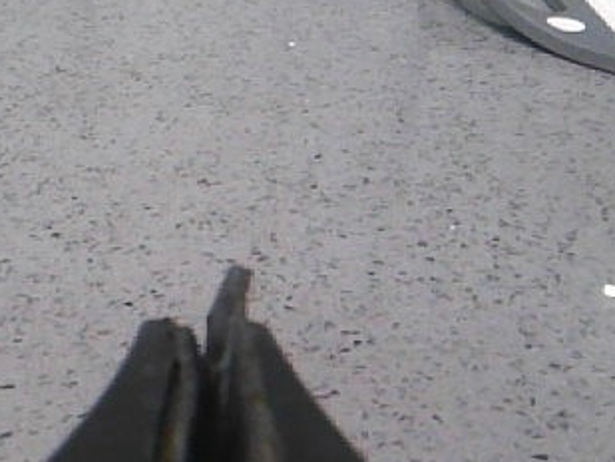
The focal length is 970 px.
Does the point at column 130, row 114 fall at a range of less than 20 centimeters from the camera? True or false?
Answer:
False
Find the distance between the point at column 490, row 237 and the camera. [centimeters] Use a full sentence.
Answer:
Relative to the camera, the point at column 490, row 237 sits at a depth of 27.5 centimeters.
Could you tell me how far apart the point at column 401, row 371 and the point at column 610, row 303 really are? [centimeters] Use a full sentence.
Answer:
As the crow flies, the point at column 401, row 371 to the point at column 610, row 303 is 6.3 centimeters.
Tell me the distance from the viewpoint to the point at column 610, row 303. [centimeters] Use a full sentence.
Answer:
The depth of the point at column 610, row 303 is 25.3 centimeters.
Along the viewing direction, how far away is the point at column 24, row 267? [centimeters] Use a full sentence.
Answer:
The depth of the point at column 24, row 267 is 24.5 centimeters.
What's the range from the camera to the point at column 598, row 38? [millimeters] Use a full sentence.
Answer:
From where the picture was taken, the point at column 598, row 38 is about 396 millimeters away.
